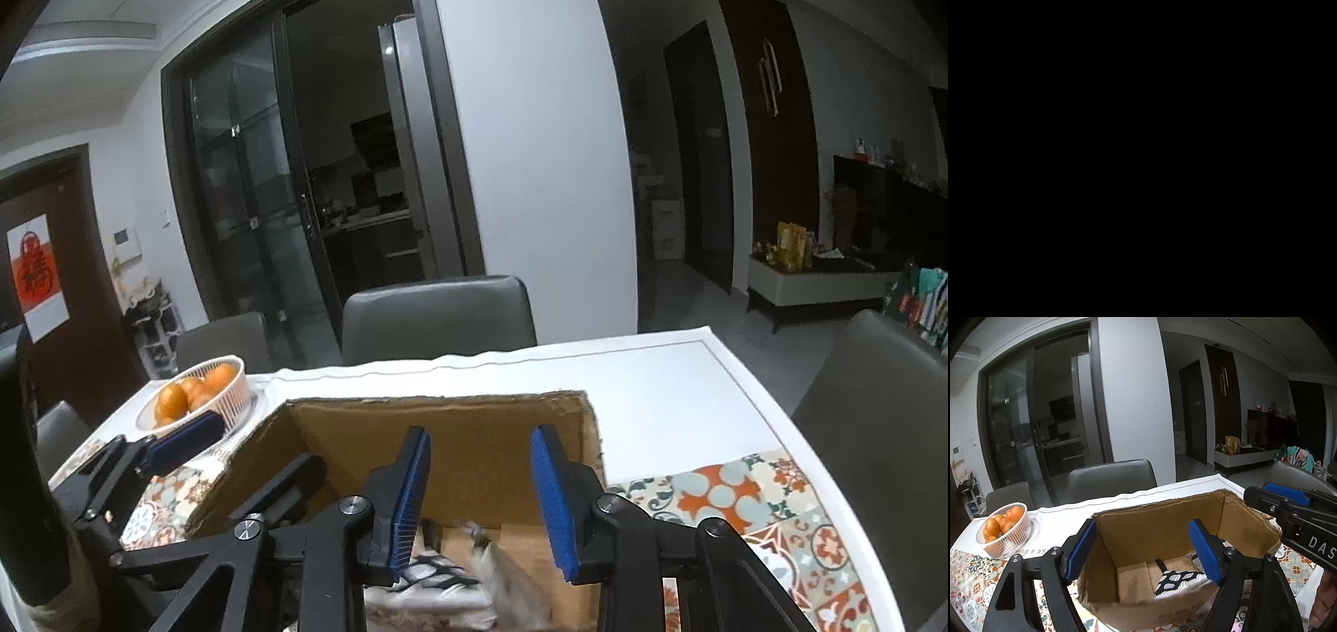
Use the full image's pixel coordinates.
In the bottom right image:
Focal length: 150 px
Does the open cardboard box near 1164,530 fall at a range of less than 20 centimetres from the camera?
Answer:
No
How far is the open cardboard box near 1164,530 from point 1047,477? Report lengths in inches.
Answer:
I'd say 59.4 inches.
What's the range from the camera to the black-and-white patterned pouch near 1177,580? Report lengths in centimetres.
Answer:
Looks like 18.9 centimetres.
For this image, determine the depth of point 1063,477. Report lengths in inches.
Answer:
113.1 inches.
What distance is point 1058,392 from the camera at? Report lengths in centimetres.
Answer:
Point 1058,392 sits about 262.6 centimetres away.
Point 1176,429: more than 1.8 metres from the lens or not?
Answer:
Yes
